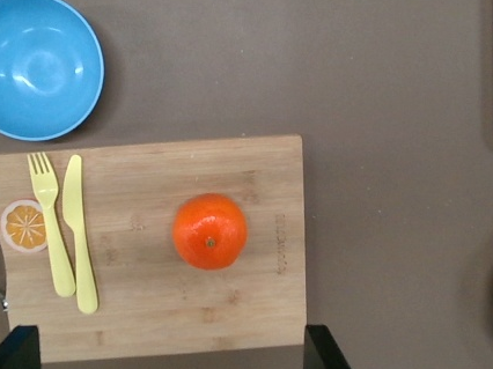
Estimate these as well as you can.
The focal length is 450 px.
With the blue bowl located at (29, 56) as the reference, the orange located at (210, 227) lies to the right in the picture.
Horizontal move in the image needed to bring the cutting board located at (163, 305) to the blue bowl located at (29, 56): left.
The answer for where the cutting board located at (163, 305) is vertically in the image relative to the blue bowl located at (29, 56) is down.
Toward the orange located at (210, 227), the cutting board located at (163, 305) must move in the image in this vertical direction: up.
